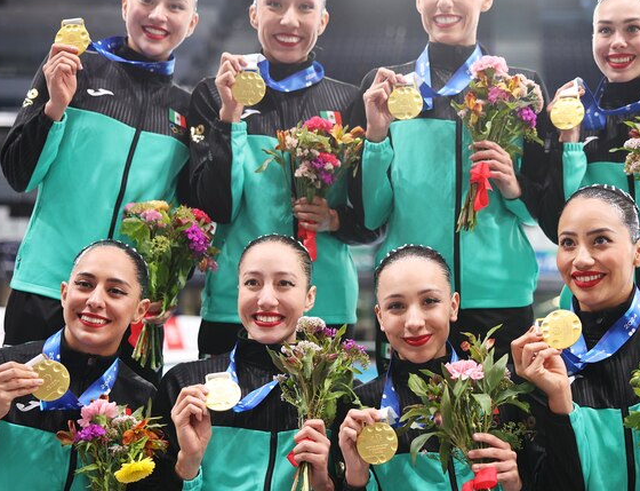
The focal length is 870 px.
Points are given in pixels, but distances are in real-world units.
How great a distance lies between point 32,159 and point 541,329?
2288 millimetres

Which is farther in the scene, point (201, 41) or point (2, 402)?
point (201, 41)

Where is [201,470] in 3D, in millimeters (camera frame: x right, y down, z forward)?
(-411, 784, 3021)

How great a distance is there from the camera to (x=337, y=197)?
3.73 metres

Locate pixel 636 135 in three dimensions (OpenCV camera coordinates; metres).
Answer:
(1.21, -0.42, 3.28)

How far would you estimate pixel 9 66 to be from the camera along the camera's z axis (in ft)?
82.5

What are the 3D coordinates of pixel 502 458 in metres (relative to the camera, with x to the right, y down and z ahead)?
(0.54, 0.64, 2.56)

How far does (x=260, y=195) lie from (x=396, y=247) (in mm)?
640

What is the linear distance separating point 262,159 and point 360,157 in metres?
0.46

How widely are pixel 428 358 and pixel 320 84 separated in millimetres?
1511

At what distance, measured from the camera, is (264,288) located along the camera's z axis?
10.3 ft

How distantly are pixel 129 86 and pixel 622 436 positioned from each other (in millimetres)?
2536

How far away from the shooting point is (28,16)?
2615 centimetres

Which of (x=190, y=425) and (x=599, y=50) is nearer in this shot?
(x=190, y=425)

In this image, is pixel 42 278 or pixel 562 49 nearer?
pixel 42 278

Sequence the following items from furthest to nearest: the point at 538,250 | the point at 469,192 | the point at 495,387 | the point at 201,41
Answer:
1. the point at 201,41
2. the point at 538,250
3. the point at 469,192
4. the point at 495,387

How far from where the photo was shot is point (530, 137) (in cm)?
335

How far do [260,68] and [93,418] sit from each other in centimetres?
180

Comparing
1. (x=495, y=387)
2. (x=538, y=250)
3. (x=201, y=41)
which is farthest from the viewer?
(x=201, y=41)

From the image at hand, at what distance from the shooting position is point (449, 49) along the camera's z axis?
3.70 m

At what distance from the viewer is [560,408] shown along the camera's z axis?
261cm

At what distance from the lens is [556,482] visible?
8.76ft

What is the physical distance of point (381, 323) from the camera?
10.0 feet
